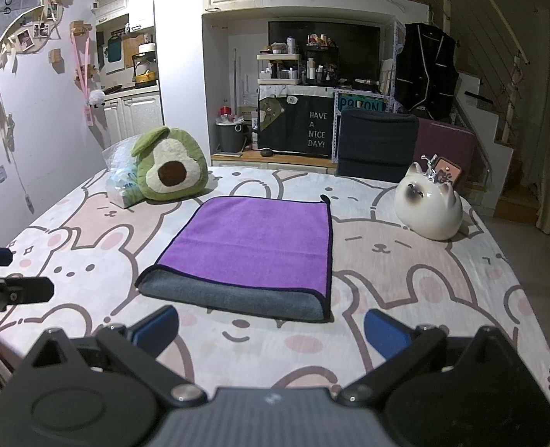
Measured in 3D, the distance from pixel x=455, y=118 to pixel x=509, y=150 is 62.3 cm.
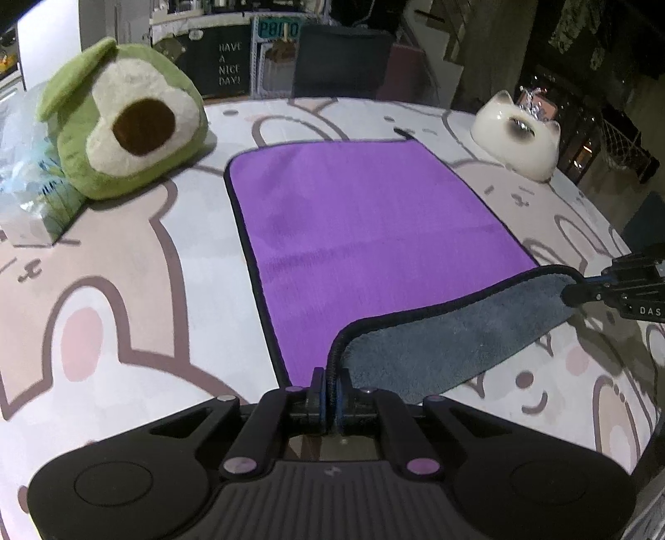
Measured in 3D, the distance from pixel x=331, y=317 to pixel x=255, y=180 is 17.5 cm.
